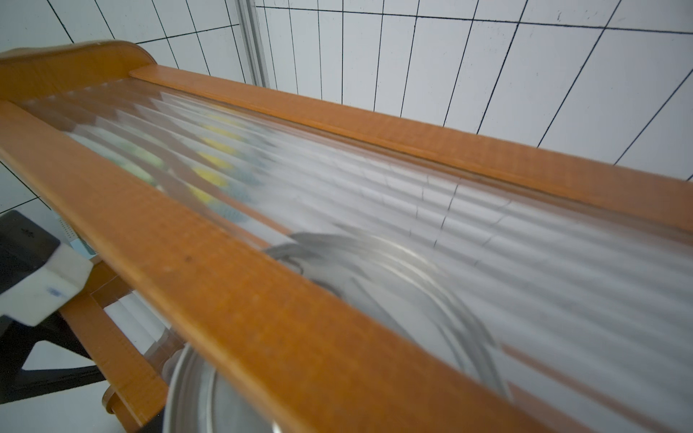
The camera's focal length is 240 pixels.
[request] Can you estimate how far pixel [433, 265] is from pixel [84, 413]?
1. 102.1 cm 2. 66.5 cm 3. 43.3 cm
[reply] 3
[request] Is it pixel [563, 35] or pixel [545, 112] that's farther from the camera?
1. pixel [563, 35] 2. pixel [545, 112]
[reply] 2
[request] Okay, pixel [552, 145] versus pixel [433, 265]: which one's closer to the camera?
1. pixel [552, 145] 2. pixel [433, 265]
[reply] 2
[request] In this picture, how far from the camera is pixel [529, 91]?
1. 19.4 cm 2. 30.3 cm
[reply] 2
